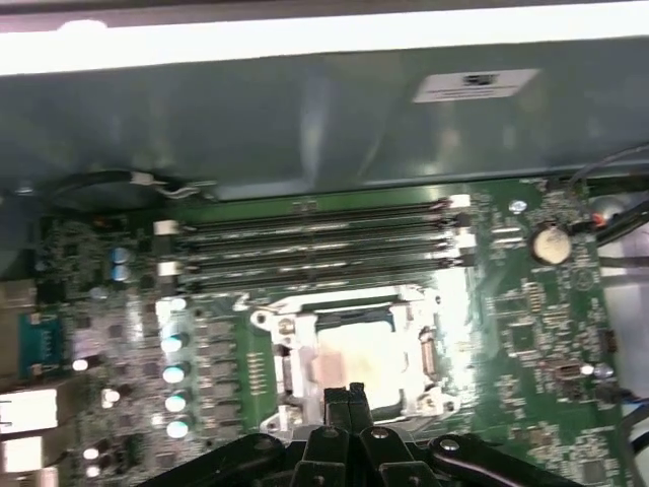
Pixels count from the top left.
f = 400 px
the point at (627, 163)-the point at (523, 86) closer to camera - the point at (523, 86)
the point at (464, 398)-the point at (606, 46) closer to camera - the point at (606, 46)
range to the point at (567, 361) - 8.4 in
distance camera to the point at (87, 293) - 8.1 in
